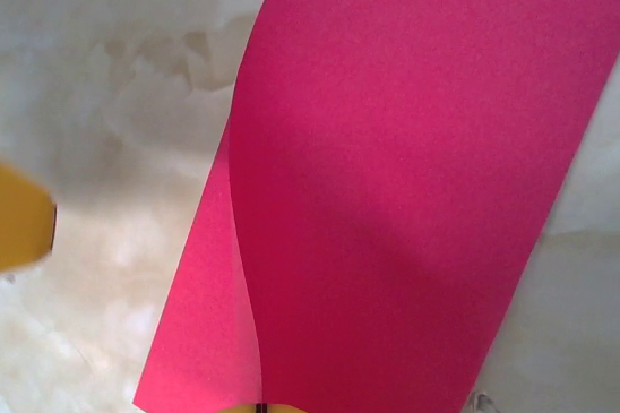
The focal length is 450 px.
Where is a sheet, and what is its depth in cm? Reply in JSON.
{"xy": [406, 211], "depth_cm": 12.1}
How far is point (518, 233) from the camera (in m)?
0.110
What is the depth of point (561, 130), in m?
0.108
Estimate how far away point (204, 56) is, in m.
0.151
